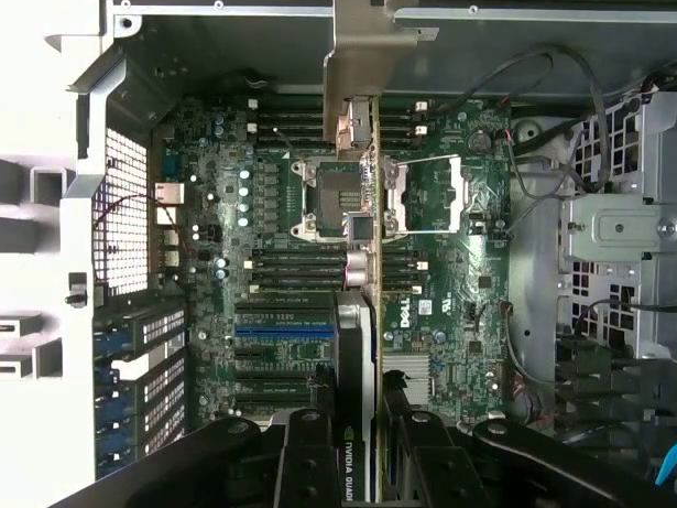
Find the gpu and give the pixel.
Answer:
(356, 263)

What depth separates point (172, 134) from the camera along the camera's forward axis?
0.35 m

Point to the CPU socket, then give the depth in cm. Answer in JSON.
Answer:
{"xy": [422, 192], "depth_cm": 38.6}

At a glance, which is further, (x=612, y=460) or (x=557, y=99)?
(x=557, y=99)

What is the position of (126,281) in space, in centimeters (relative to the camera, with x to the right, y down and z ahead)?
(-15.2, 2.0, 30.6)

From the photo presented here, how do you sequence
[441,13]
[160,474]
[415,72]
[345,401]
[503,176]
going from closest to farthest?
[160,474] → [345,401] → [441,13] → [415,72] → [503,176]

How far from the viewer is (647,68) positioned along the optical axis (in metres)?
0.33

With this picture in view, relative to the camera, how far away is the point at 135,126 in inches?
12.26

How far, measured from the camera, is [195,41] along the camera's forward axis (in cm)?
27.6

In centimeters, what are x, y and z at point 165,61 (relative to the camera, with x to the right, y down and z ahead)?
(-12.0, -13.4, 29.8)

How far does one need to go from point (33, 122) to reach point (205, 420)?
0.32 m

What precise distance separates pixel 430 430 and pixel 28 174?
43.8 cm

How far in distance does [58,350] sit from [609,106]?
53.3cm

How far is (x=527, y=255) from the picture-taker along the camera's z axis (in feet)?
1.32

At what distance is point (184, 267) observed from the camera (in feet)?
1.24

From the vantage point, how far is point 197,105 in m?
0.38

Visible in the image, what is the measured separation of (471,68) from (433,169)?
3.50 inches

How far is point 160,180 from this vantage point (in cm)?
36.1

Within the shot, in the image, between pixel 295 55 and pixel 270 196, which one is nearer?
pixel 295 55
